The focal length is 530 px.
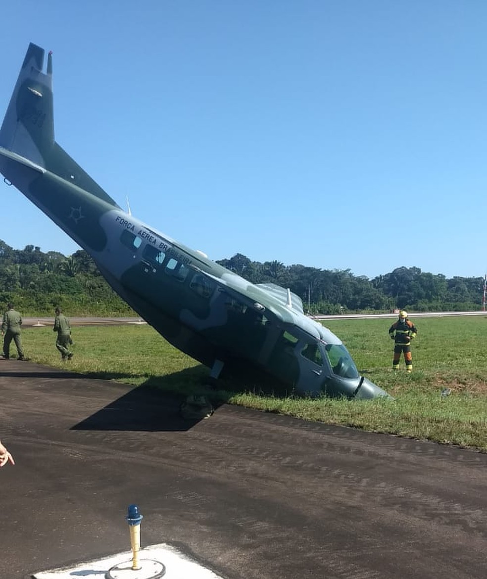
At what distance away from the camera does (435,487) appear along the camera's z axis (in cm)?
741

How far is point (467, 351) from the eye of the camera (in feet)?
77.7

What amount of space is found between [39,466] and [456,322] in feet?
170

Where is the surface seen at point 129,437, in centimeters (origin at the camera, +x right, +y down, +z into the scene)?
(-215, 279, 998)

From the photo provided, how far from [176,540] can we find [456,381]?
43.3ft

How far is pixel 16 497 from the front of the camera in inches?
273

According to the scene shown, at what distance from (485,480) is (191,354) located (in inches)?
364

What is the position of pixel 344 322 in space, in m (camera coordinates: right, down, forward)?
(10.69, 3.47, 56.19)

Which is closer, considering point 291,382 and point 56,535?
point 56,535

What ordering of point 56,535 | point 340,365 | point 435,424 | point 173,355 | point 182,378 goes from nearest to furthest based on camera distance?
point 56,535
point 435,424
point 340,365
point 182,378
point 173,355

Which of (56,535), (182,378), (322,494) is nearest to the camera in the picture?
(56,535)

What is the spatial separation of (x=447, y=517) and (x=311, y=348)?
274 inches

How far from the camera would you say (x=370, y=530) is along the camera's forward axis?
19.7 ft

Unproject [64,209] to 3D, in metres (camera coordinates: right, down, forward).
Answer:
(-5.39, -2.42, 15.96)

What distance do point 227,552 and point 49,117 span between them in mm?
16055

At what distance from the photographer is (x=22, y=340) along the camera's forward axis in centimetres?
2978

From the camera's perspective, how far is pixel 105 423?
36.1 ft

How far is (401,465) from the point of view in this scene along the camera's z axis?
330 inches

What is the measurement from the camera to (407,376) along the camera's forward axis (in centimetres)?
1716

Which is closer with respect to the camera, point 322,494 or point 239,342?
point 322,494

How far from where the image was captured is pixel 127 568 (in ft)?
15.9

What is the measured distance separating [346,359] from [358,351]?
12.4 metres
